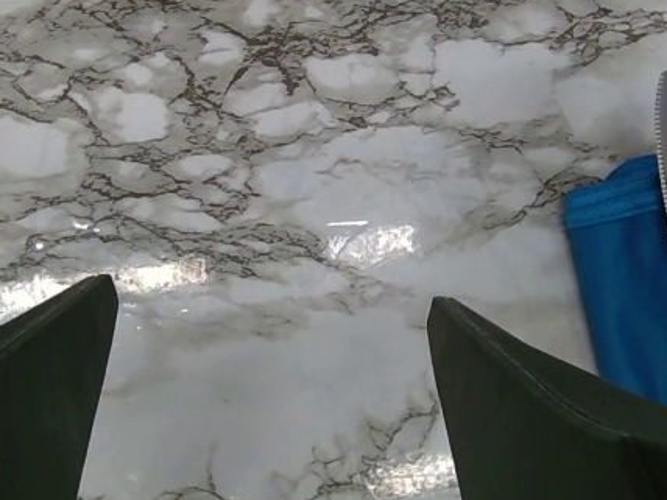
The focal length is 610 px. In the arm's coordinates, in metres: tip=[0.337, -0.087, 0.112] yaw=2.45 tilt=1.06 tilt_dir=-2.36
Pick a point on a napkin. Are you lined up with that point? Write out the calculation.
Napkin: pixel (655, 338)
Going straight down, the gripper lands at: (237, 328)
Offset right in the image ≈ 0.172 m
Offset up in the image ≈ -0.006 m
Image right, in the arm's axes = (cos(yaw), sin(yaw)) = (cos(2.45), sin(2.45)) = (-0.770, 0.638)
Image up, in the arm's axes = (-sin(yaw), cos(yaw)) = (-0.638, -0.770)
Move = offset right · image right + offset up · image up = 0.172 · (-0.770, 0.638) + (-0.006) · (-0.638, -0.770) = (-0.129, 0.114) m
New position = tip + move = (0.337, -0.087) + (-0.129, 0.114) = (0.208, 0.027) m
Distance to move = √((-0.129)² + 0.114²) = 0.172 m
Lined up (within 0.02 m)? 0.172 ≥ 0.02, so no
